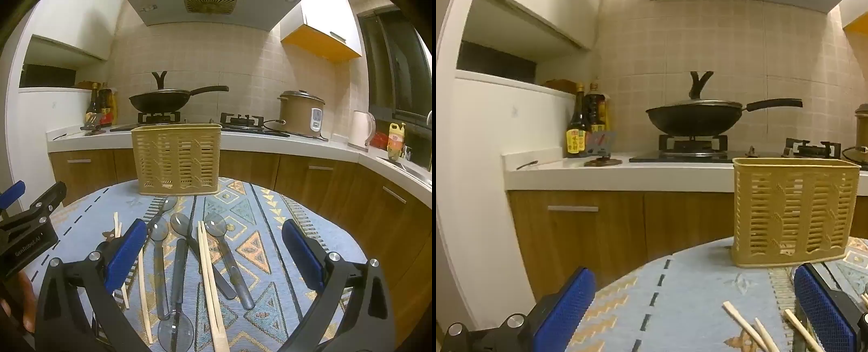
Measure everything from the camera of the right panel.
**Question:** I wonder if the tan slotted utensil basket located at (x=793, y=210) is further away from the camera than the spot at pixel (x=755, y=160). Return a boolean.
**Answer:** False

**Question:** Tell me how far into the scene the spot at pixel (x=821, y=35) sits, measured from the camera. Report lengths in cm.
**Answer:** 86cm

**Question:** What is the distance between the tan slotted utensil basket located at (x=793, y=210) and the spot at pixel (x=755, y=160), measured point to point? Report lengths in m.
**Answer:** 0.09m

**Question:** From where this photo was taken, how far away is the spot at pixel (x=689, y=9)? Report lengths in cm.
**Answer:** 98cm

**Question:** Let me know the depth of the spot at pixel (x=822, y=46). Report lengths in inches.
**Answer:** 34in

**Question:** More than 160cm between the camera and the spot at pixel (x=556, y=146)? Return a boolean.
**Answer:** False

